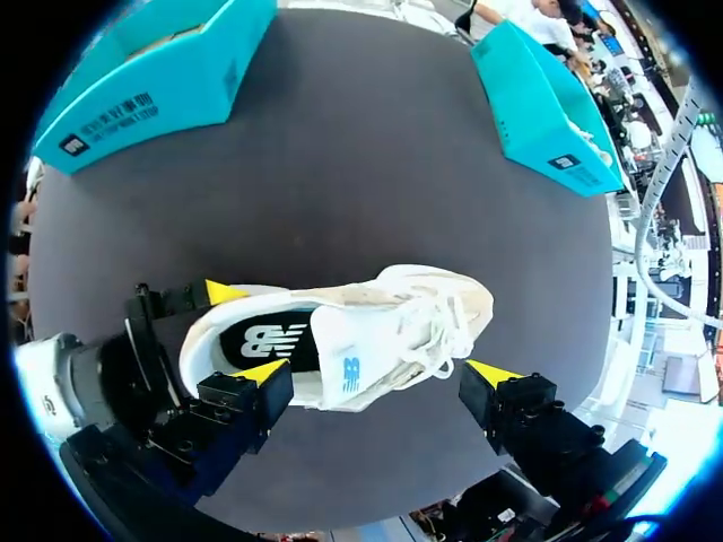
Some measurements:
* **proximity winner pixel (548, 232) vs the black insole near (266, 339):** black insole near (266, 339)
* **pixel (305, 356) depth (from camera) (cm):** 19
* **pixel (260, 156) depth estimate (cm):** 21
* **closest to lens, pixel (180, 276) or pixel (411, 129):** pixel (180, 276)
